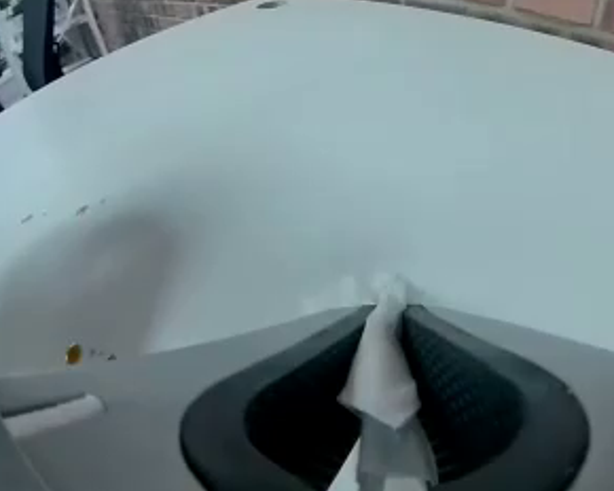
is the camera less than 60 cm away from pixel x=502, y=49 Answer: yes
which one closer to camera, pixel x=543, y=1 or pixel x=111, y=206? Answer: Pixel x=111, y=206 is closer.
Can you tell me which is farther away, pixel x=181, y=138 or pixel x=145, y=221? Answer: I'd go with pixel x=181, y=138.
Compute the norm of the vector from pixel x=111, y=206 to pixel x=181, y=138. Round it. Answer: I get 7 cm.
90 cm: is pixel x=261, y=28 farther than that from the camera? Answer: no
